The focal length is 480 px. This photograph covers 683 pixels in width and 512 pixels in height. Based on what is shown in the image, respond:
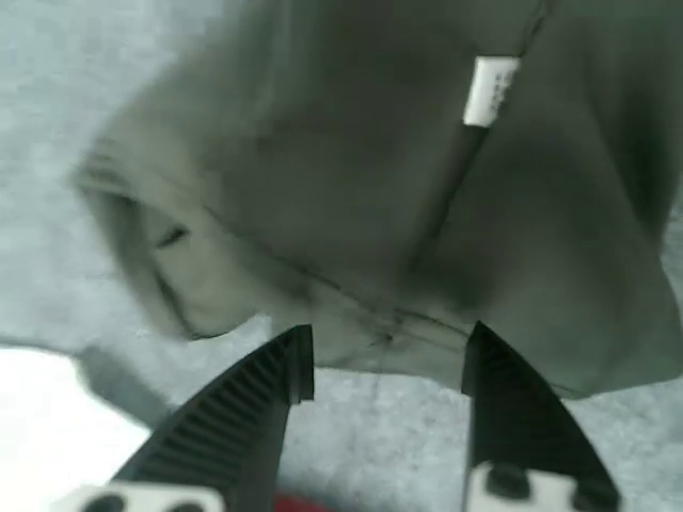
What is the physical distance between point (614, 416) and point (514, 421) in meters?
0.097

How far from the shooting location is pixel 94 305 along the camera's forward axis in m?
0.201

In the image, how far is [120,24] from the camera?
0.170 metres

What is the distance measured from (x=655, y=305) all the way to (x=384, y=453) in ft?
0.353

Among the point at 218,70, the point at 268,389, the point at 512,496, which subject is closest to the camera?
the point at 512,496

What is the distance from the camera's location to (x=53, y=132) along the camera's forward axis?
0.187 m

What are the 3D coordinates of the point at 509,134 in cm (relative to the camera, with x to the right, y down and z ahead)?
(4.8, -3.5, 13.8)

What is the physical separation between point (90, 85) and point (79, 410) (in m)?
0.125

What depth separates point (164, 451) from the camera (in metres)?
0.086

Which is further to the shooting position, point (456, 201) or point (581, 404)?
point (581, 404)

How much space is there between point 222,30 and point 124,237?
0.085 metres

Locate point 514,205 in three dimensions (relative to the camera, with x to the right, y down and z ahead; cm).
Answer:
(5.1, -1.5, 14.0)

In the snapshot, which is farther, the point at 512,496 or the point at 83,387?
the point at 83,387

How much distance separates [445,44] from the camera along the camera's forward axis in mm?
135

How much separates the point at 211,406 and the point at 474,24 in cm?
11.9

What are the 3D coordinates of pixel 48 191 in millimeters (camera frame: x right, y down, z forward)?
(-117, -26, 193)

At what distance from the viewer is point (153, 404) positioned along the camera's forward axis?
20.6cm

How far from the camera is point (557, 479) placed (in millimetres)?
74

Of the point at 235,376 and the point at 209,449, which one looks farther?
the point at 235,376

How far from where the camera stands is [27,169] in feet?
0.634

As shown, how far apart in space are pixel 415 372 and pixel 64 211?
0.496 ft

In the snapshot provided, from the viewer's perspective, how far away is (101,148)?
0.180 meters

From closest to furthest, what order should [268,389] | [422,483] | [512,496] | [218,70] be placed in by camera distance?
[512,496] → [268,389] → [218,70] → [422,483]
